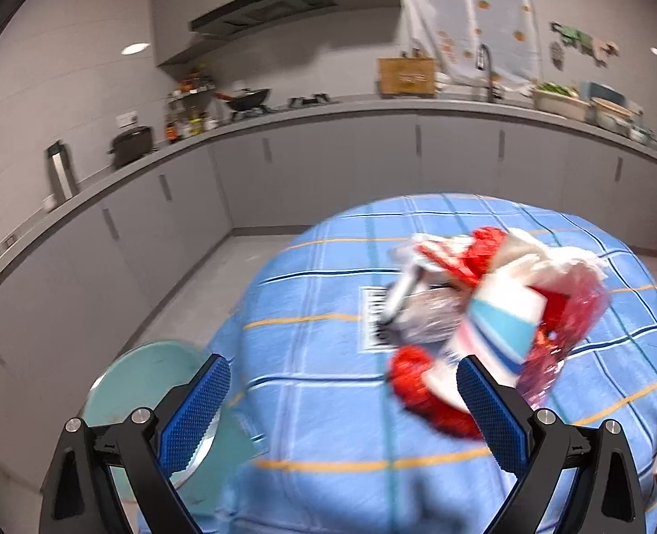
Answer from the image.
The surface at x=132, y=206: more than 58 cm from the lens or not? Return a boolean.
True
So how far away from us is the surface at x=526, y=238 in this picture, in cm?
16.5 cm
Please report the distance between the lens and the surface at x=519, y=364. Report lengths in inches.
5.8 in
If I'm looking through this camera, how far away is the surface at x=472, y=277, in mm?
208 mm
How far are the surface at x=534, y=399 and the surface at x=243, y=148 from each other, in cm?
173.0 cm
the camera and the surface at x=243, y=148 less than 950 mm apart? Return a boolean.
False
